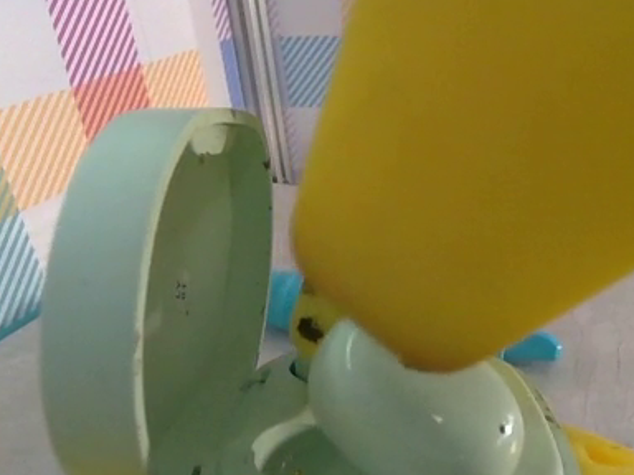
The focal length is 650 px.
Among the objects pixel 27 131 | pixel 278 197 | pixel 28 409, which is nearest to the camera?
pixel 28 409

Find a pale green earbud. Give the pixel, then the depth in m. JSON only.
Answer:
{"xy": [433, 427], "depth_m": 0.054}

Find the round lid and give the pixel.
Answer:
(157, 305)

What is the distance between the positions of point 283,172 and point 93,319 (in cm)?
82.3

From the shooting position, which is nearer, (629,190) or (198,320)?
(629,190)

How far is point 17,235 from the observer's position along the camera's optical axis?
0.59m

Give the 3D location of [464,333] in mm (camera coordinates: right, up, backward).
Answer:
(9, -6, -39)

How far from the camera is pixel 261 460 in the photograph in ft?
0.21

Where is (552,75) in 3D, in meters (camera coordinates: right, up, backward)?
(0.012, 0.008, -0.032)

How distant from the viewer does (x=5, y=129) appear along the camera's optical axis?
22.60 inches

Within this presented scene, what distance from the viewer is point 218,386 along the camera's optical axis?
84 mm

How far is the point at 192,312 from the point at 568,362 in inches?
15.64

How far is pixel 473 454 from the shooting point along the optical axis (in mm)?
54

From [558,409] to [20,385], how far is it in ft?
1.24

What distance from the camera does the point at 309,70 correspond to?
80.2 cm

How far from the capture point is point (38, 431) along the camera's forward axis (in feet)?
1.46

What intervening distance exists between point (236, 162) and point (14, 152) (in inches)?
21.86

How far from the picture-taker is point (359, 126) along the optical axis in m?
0.04

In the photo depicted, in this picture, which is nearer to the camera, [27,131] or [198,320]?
[198,320]
